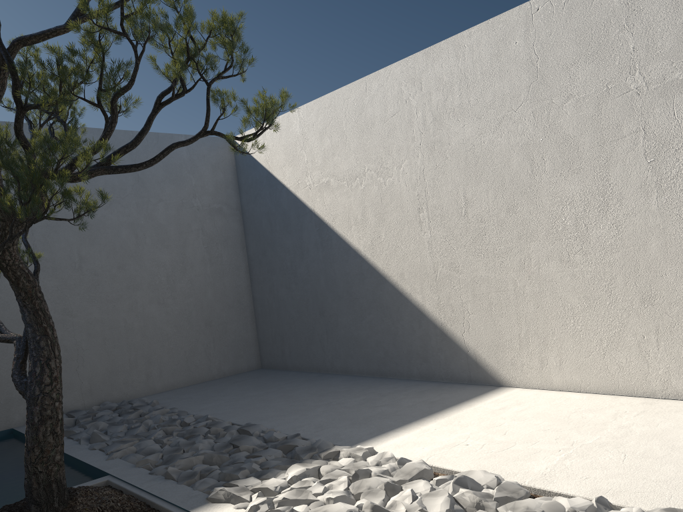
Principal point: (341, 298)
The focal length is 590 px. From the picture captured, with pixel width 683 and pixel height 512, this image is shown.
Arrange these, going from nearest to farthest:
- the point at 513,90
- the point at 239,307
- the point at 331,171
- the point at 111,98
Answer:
the point at 111,98, the point at 513,90, the point at 331,171, the point at 239,307

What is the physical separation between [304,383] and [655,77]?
3817 millimetres

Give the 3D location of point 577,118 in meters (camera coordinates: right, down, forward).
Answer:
(1.58, -1.21, 3.94)

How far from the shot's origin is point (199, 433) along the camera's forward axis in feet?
13.8

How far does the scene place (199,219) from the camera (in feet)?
21.7

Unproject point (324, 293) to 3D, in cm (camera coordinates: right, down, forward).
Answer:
(-17, -6, 606)

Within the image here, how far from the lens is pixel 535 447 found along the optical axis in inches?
124

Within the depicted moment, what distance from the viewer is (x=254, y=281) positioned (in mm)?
6969

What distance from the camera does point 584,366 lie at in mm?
4116

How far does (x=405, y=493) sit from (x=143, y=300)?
14.3 feet

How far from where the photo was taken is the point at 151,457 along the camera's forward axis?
12.1 feet

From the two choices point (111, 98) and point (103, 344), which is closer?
point (111, 98)

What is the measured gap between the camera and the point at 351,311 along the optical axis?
579 centimetres

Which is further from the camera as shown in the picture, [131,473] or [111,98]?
[131,473]

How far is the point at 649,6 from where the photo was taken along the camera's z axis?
140 inches

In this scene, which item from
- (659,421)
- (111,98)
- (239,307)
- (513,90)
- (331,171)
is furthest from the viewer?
(239,307)

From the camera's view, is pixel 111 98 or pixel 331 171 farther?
pixel 331 171

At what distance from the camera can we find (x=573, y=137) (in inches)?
157

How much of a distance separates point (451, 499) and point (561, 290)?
2.19 metres

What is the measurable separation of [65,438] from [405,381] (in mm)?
2830

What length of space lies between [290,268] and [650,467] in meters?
4.37

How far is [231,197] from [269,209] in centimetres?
62

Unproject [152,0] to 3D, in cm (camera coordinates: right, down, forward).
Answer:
(-65, -103, 203)
